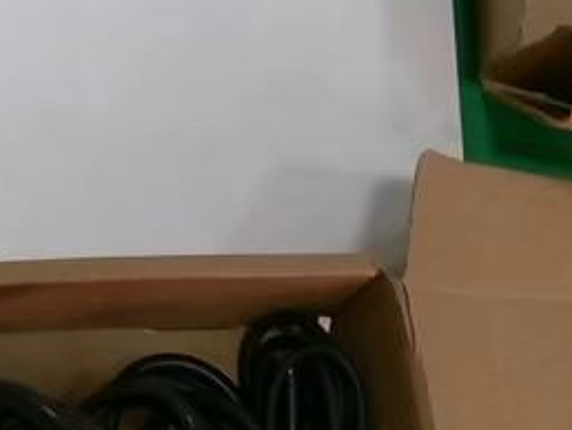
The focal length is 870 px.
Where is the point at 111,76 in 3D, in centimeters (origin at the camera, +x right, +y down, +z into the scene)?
(-6.1, -4.7, 30.3)

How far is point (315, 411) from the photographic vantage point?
0.258 meters

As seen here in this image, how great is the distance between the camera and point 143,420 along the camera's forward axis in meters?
0.249

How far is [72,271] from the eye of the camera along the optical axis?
0.737 feet

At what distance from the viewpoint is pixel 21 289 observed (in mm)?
222

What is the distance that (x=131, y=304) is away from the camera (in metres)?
0.251

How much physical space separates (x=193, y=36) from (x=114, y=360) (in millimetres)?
124

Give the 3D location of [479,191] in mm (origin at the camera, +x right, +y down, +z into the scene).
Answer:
(66, -7, 311)

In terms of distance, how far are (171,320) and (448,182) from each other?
0.105 metres

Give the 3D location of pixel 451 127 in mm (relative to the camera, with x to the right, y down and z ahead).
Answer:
(63, -33, 353)

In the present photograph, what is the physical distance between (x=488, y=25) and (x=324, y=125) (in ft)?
0.284

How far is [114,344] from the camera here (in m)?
0.266

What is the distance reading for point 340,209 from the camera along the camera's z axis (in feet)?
1.051

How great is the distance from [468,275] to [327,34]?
109 millimetres

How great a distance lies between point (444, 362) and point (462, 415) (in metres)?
0.018

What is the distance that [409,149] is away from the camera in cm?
34.1

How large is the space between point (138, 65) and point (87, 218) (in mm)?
61

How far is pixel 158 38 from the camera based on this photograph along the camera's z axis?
31.5 centimetres
